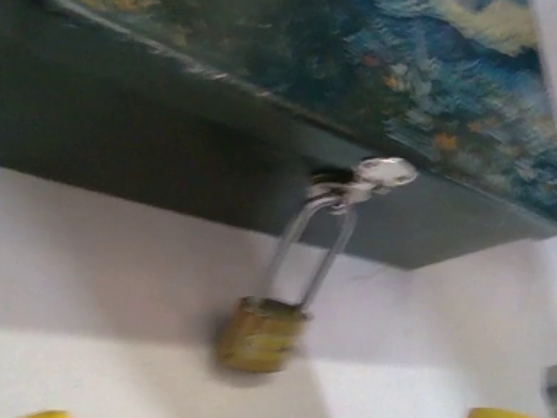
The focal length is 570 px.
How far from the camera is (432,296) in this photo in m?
0.312

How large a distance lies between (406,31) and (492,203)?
7.0 centimetres

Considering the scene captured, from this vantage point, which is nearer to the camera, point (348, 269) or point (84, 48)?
point (84, 48)

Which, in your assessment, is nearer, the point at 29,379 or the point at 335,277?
the point at 29,379

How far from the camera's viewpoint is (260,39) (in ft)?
0.495

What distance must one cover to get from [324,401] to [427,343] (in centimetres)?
8.3

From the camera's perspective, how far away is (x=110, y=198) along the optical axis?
0.668 ft

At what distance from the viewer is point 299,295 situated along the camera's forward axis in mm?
250

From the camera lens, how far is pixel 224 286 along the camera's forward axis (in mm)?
224

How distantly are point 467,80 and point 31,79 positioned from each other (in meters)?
0.159

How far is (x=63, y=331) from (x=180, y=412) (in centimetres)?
5.0

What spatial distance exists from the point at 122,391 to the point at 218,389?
0.125 feet

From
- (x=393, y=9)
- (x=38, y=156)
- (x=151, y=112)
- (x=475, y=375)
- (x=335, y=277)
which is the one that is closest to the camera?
(x=151, y=112)

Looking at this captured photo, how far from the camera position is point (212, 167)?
0.602ft

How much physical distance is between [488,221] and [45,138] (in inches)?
6.55

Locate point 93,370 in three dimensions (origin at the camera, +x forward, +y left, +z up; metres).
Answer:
(0.180, 0.060, -0.052)

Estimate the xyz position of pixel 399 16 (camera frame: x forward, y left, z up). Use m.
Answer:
(0.204, -0.042, 0.067)

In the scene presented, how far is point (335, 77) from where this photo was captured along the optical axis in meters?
0.168

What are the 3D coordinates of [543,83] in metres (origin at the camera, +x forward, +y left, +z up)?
(0.274, -0.125, 0.059)

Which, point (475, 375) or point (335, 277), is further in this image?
point (475, 375)

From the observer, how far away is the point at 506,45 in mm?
258

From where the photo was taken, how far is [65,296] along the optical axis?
0.182 metres

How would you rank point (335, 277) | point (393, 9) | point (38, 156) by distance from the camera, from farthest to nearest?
point (335, 277) → point (393, 9) → point (38, 156)
